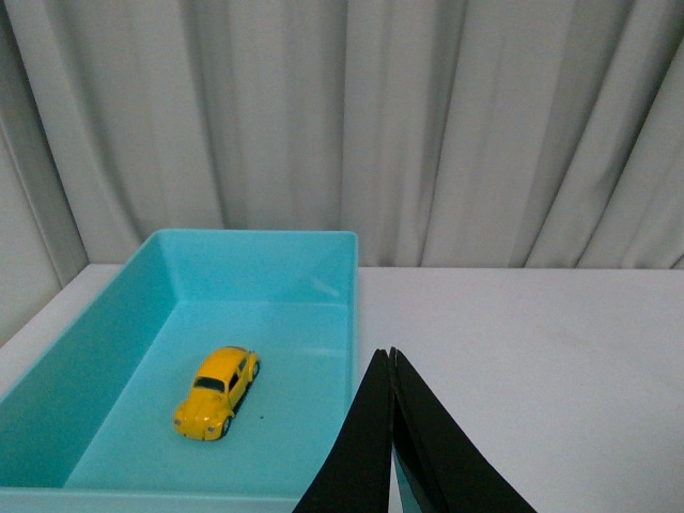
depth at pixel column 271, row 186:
55.6 cm
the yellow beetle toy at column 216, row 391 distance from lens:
38.1 cm
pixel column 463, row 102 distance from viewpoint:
48.6 cm
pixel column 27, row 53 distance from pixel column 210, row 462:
47.4 cm
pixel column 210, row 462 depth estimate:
36.1 cm
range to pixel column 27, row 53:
46.4 cm
